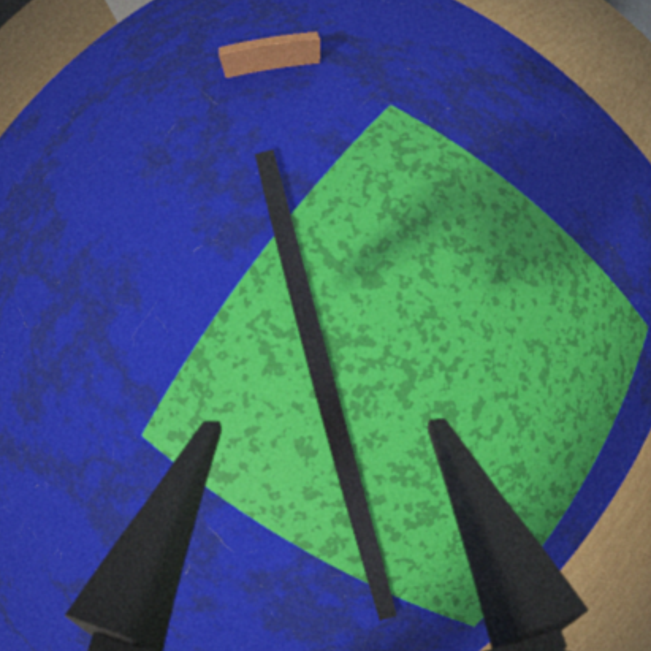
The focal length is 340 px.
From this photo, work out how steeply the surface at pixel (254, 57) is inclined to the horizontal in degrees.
Around 90°

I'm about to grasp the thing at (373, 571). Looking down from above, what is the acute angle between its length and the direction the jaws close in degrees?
Around 76°

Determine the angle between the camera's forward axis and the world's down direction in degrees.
Around 7°

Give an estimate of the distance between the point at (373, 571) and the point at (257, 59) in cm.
Around 33.8 cm

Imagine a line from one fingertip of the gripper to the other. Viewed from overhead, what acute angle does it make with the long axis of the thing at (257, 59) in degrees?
Around 10°

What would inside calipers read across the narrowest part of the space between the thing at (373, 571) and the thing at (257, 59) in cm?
Around 8.3 cm

